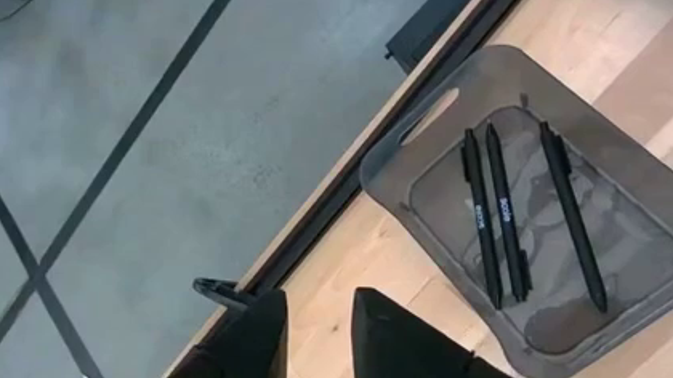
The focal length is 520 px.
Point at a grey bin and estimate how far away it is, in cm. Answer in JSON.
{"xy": [548, 221], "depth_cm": 38.7}
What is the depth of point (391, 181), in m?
0.413
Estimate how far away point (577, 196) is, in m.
0.380
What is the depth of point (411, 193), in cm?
44.6
